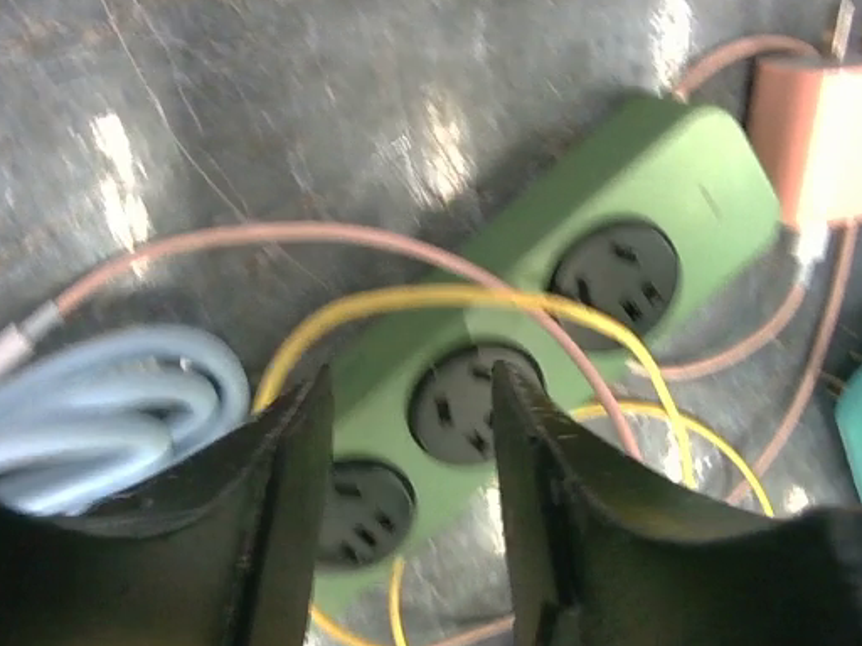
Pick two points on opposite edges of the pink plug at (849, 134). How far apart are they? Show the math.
Actual span ≈ 5.9 cm
Opposite edges: (837, 22), (859, 221)
Span in the image = √((859 − 837)² + (221 − 22)²) = 200 px
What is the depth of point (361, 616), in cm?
22.8
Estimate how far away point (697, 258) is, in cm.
16.8
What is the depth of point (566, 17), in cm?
16.7
